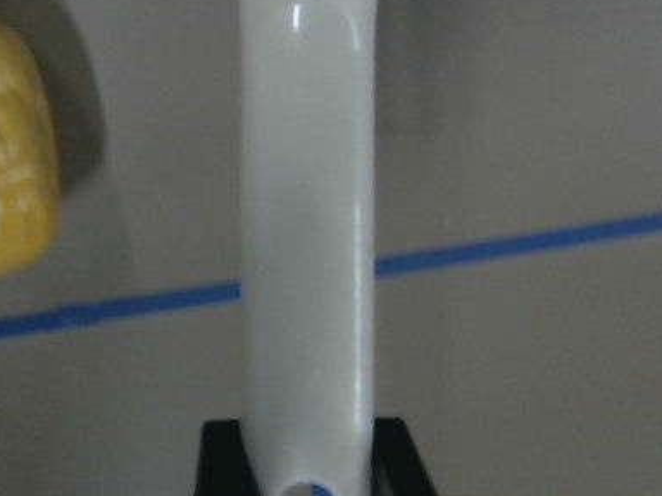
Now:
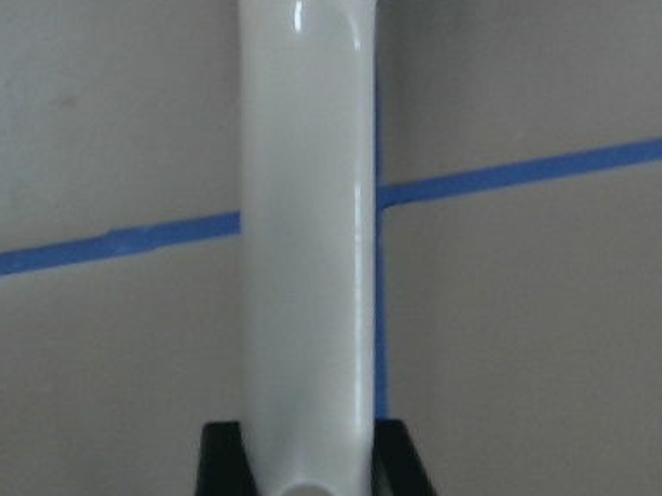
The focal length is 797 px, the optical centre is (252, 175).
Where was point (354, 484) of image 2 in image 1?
moved
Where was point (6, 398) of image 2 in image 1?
out of view
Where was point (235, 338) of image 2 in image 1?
[180, 403]
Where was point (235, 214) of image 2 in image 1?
[178, 291]
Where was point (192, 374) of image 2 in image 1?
[139, 435]
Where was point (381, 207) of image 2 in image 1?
hidden
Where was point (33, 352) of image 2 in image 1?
out of view
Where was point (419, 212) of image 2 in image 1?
hidden
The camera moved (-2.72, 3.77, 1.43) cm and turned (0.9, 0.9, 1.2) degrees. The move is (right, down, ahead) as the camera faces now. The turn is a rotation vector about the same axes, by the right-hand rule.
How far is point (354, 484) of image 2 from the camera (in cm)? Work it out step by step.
In image 1: it moved, so can't triangulate
Estimated depth ≈ 13.4 cm
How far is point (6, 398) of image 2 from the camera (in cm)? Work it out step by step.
In image 1: out of view, so can't triangulate
Estimated depth ≈ 32.1 cm
